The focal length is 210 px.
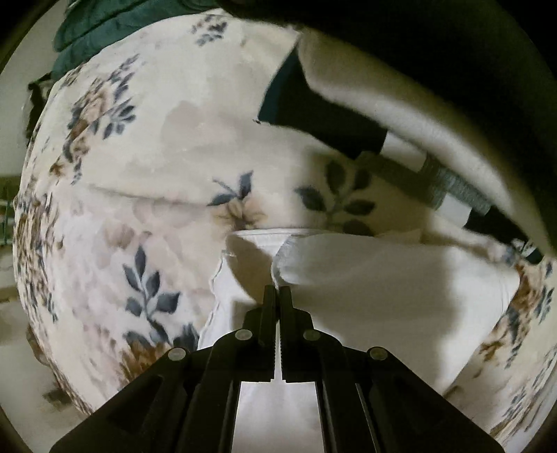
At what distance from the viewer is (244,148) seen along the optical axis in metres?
0.15

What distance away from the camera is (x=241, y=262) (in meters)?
0.14

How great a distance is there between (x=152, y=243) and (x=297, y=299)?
0.14 metres

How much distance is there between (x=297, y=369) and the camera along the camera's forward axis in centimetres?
6.5

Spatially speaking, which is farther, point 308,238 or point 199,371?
point 308,238

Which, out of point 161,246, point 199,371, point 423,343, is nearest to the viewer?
point 199,371

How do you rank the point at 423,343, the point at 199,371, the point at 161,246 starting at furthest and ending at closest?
1. the point at 161,246
2. the point at 423,343
3. the point at 199,371

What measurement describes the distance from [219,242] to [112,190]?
14.8 cm

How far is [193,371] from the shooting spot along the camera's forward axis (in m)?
0.06

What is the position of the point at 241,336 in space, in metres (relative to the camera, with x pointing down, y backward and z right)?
(0.039, -0.075, -0.014)

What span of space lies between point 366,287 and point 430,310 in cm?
6.3

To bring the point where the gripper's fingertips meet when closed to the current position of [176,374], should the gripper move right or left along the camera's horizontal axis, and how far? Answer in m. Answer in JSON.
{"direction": "left", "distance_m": 0.035}

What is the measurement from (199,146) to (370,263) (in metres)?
0.16

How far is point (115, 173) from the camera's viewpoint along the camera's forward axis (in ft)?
0.58

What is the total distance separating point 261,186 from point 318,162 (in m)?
0.04

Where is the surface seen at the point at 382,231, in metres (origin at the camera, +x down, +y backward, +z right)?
(-0.003, -0.137, 0.073)

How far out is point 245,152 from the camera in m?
0.15

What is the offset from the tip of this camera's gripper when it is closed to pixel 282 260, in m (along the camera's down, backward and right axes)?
(-0.021, -0.004, 0.002)

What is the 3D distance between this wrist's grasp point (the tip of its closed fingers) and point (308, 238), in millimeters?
40

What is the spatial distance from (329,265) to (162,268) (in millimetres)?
139

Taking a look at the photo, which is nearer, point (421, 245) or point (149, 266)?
point (421, 245)

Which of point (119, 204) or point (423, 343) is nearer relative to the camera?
point (423, 343)

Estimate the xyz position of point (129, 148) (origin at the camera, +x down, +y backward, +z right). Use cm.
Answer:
(-9.4, -17.6, -15.9)

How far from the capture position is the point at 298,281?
0.428ft

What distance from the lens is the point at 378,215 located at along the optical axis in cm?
13.7

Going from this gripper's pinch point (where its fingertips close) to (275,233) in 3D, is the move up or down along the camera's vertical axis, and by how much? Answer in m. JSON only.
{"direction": "up", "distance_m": 0.037}

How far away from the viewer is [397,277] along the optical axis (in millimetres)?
125
